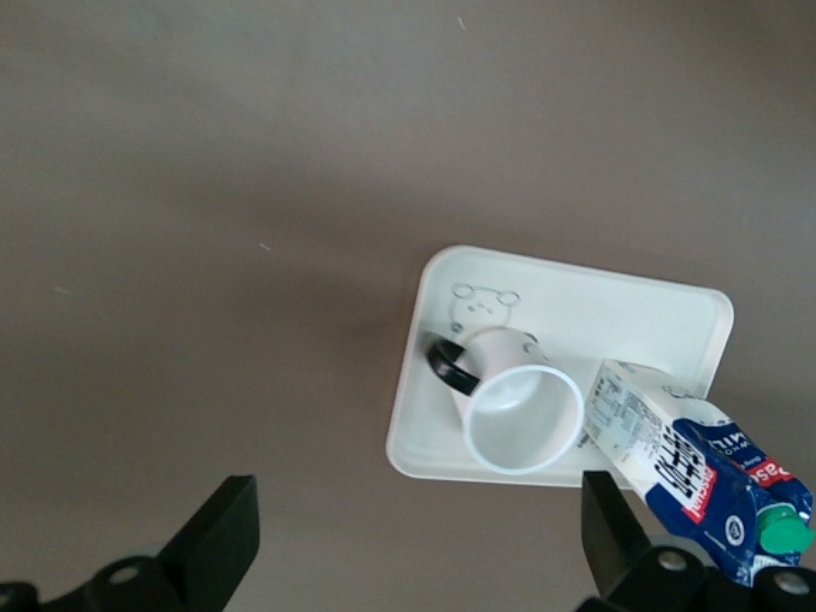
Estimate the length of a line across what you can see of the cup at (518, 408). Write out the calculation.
Real size ≈ 12.9 cm
Edge pixels: (483, 331), (546, 467)
Apparent size = sqrt((546 - 483)^2 + (467 - 331)^2) = 150 px
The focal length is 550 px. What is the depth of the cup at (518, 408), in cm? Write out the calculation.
Depth = focal length * real size / apparent size = 550 * 12.9 / 150 = 47.3 cm
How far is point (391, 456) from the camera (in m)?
0.486
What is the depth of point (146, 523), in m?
0.465
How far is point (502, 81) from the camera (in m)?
0.424
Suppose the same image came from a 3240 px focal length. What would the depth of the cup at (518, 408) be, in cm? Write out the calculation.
Depth = focal length * real size / apparent size = 3240 * 12.9 / 150 = 278.6 cm
